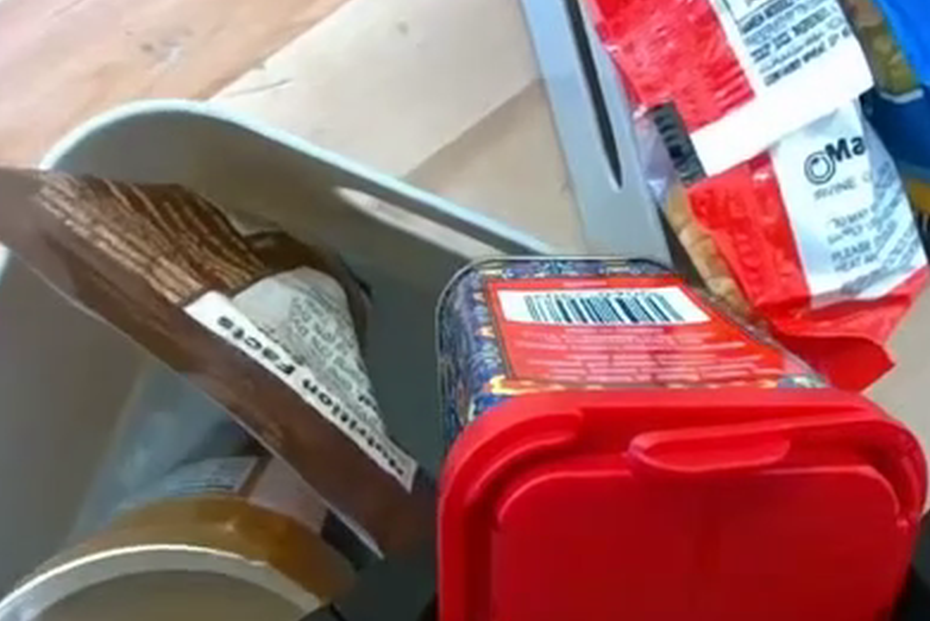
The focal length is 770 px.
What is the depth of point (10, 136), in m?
0.19
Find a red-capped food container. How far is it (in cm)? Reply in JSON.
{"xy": [681, 488], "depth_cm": 6.6}
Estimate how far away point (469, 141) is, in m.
0.21
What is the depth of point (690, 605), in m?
0.07
